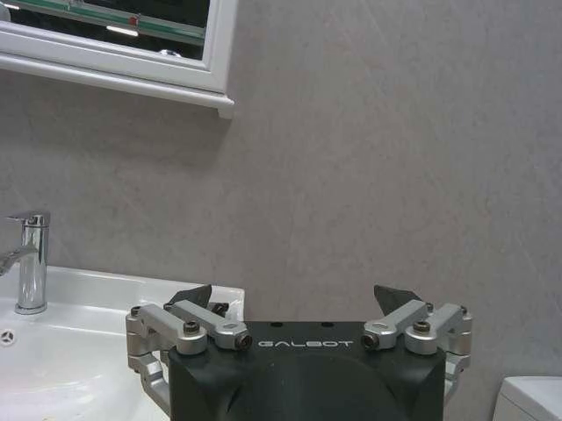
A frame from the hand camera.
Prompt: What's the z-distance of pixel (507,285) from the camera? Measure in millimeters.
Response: 790 mm

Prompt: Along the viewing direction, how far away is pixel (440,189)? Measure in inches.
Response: 29.8 in

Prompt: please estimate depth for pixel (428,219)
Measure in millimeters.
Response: 761 mm

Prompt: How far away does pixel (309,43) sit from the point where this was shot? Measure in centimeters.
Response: 70.5 cm

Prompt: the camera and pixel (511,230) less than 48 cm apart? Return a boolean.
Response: False

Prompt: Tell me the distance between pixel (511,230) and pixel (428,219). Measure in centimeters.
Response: 20.7 cm

